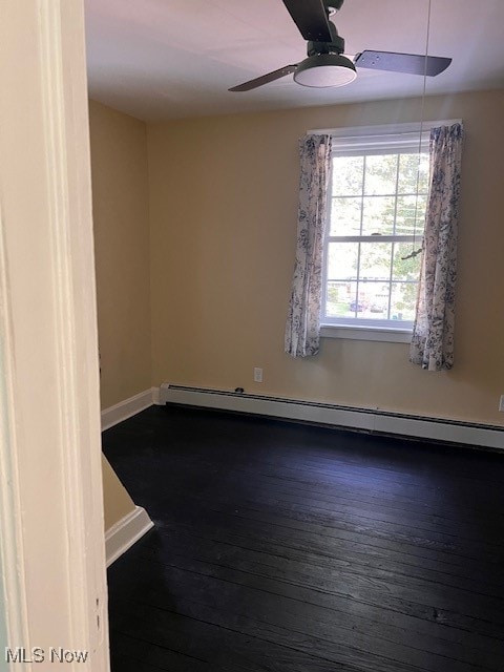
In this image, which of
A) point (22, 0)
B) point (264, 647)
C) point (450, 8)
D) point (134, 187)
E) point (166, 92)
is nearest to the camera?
point (22, 0)

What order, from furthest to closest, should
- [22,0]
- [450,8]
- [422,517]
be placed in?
[422,517] → [450,8] → [22,0]

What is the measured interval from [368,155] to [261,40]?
1.39 meters

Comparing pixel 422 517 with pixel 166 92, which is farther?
pixel 166 92

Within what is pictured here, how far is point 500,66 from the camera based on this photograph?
270 centimetres

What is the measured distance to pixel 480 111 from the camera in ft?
10.4

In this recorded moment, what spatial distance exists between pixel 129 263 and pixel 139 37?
6.28 feet

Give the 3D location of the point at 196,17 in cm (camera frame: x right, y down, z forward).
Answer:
(-26, -153, 217)

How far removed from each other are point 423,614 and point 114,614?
124 cm

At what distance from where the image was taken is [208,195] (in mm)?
3963

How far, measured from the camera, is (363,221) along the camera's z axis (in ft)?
11.8

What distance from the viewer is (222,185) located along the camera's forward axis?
12.8ft

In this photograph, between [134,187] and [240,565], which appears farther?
[134,187]

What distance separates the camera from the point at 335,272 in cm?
373

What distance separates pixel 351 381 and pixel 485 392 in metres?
1.00

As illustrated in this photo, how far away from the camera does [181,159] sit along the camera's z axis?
13.1 ft

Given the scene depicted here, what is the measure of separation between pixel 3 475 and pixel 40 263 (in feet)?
0.87

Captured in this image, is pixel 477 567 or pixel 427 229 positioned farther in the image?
pixel 427 229

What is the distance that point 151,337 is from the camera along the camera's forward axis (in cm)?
438

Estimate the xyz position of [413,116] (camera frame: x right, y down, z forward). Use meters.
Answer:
(1.18, -1.61, 3.31)

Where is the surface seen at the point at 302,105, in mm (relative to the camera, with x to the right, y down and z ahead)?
(394, -1784, 3498)

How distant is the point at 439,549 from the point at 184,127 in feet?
12.0

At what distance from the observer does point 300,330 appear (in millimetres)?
3654
